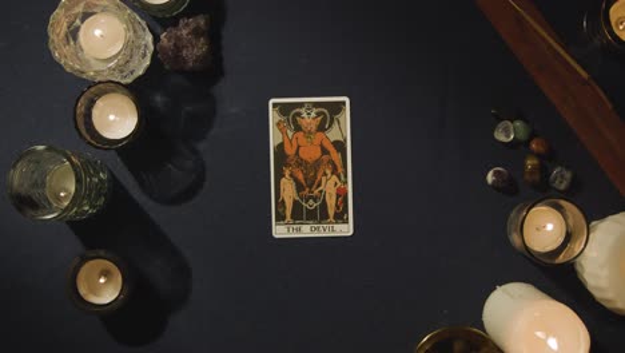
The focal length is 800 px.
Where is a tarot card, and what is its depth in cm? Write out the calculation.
Location: (311, 167)
Opposite edges: (309, 98), (313, 236)
Span in pixels = sqrt((313 - 309)**2 + (236 - 98)**2) = 138 px
Real span ~ 11.8 cm
Depth = focal length * real span / span in pixels = 800 * 11.8 / 138 = 68.4 cm
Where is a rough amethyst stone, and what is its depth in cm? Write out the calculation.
Location: (187, 46)
Opposite edges: (167, 67), (209, 19)
Span in pixels = sqrt((209 - 167)**2 + (67 - 19)**2) = 64 px
Real span ~ 5.3 cm
Depth = focal length * real span / span in pixels = 800 * 5.3 / 64 = 66.2 cm
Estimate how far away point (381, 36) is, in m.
0.69
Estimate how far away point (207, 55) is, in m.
0.67
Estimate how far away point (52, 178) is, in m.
0.66
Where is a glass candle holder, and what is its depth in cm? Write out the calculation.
Location: (58, 185)
Opposite edges: (7, 179), (110, 187)
Span in pixels = sqrt((110 - 7)**2 + (187 - 179)**2) = 103 px
Real span ~ 8.4 cm
Depth = focal length * real span / span in pixels = 800 * 8.4 / 103 = 65.2 cm
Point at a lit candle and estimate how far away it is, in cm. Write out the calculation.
Location: (99, 281)
Opposite edges: (76, 276), (122, 286)
Span in pixels = sqrt((122 - 76)**2 + (286 - 276)**2) = 47 px
Real span ~ 3.9 cm
Depth = focal length * real span / span in pixels = 800 * 3.9 / 47 = 66.4 cm
